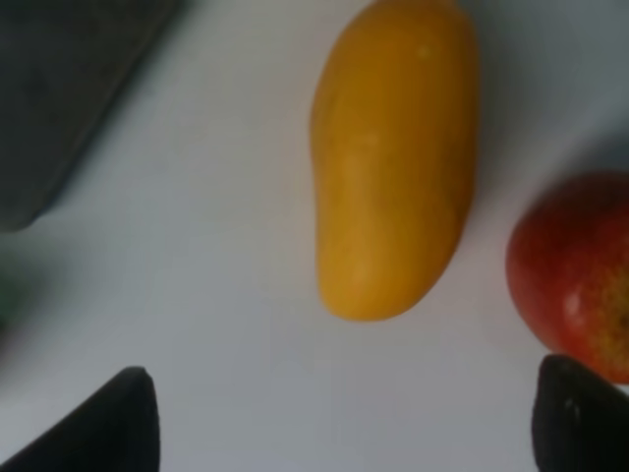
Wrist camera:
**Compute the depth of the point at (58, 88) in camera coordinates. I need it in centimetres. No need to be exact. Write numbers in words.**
Twenty-two centimetres.

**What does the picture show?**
A long yellow-orange fruit-like object and a round red one lie on a pale surface, with dark gripper tips at the bottom and a dark object at the top left.

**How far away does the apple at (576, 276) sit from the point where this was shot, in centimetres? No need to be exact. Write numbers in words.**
Twenty-three centimetres.

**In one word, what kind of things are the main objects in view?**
Fruit

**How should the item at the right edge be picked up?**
Grip the round red fruit gently around its sides so it doesn't bruise or roll away.

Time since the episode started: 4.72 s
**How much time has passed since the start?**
4.72 s have passed since the episode started.

